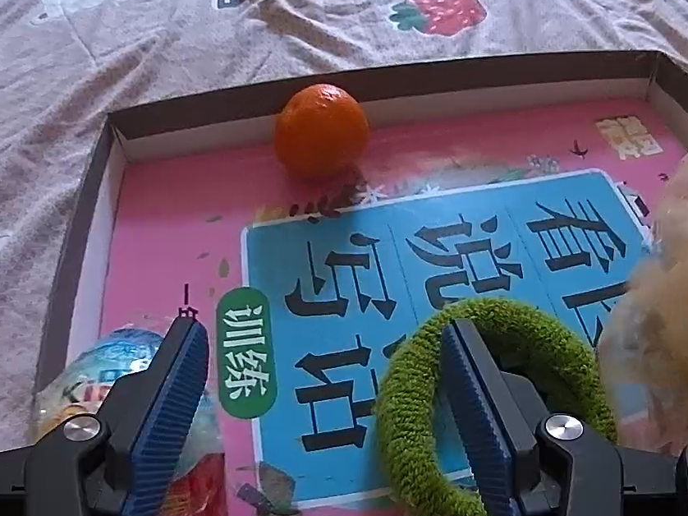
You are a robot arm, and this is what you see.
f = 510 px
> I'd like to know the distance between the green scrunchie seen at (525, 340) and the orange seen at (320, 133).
It comes to 11.1 cm.
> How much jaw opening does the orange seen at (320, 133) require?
Something like 4.0 cm.
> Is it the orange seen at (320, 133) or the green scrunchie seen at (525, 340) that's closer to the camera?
Should be the green scrunchie.
